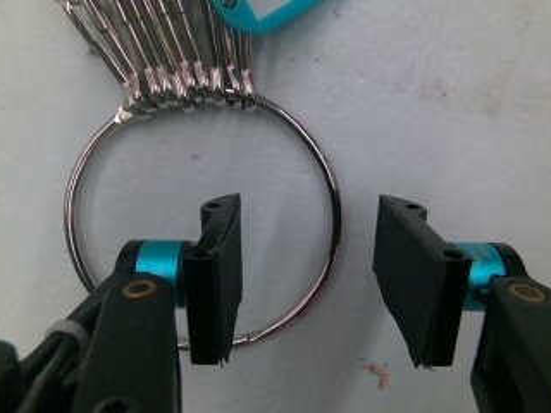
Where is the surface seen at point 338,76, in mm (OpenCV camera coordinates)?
(18, -38, 109)

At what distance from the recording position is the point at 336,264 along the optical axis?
12.0 cm

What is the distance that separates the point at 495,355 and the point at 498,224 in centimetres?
6.1

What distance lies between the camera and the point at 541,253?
0.115 metres

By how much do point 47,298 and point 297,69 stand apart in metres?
0.114

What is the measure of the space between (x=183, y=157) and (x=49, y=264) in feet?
0.199

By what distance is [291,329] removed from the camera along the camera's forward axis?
12.5cm

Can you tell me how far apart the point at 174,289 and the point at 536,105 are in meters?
0.111

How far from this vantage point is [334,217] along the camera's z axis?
11.5 centimetres

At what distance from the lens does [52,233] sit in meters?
0.124

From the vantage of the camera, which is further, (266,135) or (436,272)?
(266,135)

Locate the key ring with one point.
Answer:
[338,210]

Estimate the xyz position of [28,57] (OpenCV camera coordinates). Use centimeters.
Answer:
(-7.6, -4.6, 11.4)

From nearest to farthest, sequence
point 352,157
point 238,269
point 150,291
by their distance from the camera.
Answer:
point 150,291 → point 238,269 → point 352,157

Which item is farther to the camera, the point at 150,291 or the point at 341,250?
the point at 341,250

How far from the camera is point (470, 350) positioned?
114mm

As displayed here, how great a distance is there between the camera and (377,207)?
0.373 feet

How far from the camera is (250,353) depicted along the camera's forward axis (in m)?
0.127
